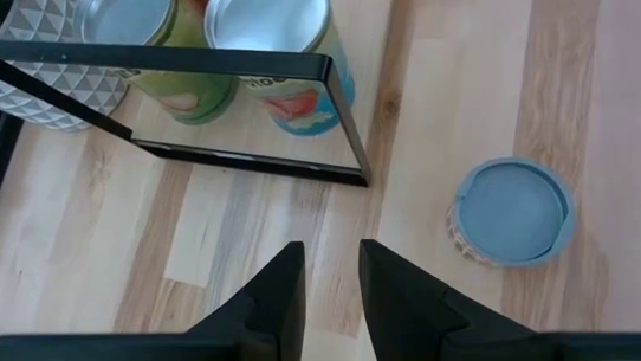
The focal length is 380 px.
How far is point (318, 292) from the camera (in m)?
0.302
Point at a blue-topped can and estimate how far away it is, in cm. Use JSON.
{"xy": [511, 212], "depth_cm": 23.1}
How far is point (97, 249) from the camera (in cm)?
36.5
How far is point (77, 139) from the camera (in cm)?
40.0
